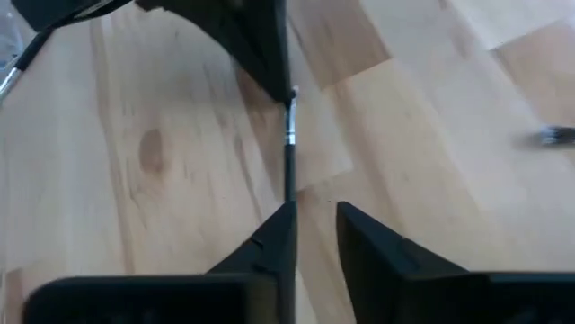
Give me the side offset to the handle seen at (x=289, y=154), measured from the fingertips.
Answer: 1.2 cm left
